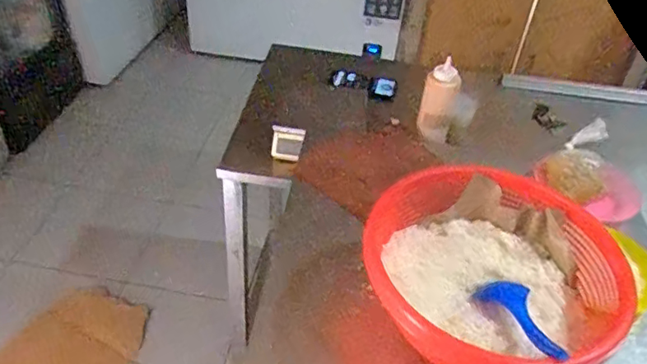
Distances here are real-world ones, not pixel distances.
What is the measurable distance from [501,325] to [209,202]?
1.143 m

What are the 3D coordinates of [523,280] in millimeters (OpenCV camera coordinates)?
(259, 128, 721)

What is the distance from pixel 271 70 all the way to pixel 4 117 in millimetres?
855

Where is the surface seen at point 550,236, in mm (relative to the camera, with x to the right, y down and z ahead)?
(301, 73, 738)

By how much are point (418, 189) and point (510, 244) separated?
14.7cm

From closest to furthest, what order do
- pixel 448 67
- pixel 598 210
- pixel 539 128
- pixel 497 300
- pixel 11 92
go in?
pixel 11 92 < pixel 497 300 < pixel 598 210 < pixel 448 67 < pixel 539 128

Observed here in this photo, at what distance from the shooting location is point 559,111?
1.276 meters

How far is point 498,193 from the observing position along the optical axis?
0.775 metres

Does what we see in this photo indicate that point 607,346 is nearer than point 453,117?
Yes

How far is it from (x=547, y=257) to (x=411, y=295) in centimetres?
20.7

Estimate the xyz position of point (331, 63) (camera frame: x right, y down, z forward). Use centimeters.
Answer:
(1.9, -28.1, 132.3)

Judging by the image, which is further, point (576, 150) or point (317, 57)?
point (317, 57)

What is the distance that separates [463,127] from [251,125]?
20.92 inches

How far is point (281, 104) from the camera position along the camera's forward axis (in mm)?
1372

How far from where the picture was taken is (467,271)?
72.5 cm

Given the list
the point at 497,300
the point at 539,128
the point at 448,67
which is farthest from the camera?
the point at 539,128

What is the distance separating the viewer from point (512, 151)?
1.308 m

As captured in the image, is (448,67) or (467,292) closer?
(467,292)

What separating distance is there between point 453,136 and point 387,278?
1.841 ft

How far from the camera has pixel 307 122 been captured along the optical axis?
4.571 ft

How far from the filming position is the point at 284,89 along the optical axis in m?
1.349

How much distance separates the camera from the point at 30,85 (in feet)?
1.550

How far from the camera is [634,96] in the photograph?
1208 millimetres
